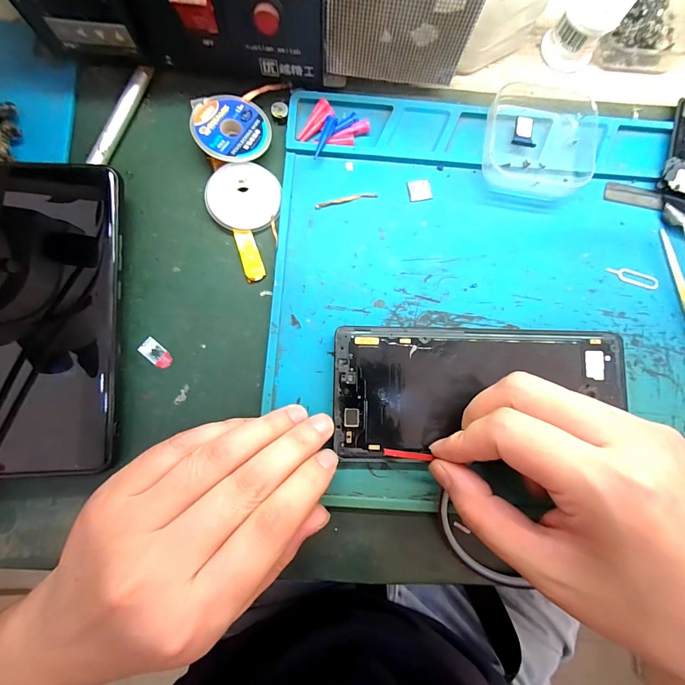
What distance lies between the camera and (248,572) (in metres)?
0.127

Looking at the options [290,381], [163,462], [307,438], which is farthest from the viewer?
[290,381]

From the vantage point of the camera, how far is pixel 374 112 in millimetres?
212

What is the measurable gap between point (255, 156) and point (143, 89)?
84 mm

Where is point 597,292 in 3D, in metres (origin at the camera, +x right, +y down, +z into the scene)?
(0.156, -0.031, 0.206)

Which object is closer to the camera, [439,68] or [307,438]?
[307,438]

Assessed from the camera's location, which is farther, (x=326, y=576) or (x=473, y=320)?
(x=473, y=320)

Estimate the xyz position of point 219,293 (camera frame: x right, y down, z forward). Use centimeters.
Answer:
(-7.3, -2.9, 20.1)

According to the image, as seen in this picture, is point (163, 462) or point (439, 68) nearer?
point (163, 462)

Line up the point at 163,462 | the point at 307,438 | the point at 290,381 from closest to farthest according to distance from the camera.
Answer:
the point at 163,462
the point at 307,438
the point at 290,381

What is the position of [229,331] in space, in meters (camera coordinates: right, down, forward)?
(-0.067, -0.007, 0.198)

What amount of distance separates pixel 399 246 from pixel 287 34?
0.126m

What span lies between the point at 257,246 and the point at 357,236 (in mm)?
61

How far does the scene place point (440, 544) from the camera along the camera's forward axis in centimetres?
18.9

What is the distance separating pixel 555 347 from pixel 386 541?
14.5cm

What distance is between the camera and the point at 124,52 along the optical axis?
7.38 inches

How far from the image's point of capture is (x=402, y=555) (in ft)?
0.611

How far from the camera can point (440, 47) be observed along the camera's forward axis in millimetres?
193

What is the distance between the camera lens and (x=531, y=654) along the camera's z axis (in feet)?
1.235

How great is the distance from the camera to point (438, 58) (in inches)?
7.81

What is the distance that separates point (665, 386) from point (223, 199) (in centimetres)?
28.5

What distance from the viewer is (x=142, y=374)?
0.191 m

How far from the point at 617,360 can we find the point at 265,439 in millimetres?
199
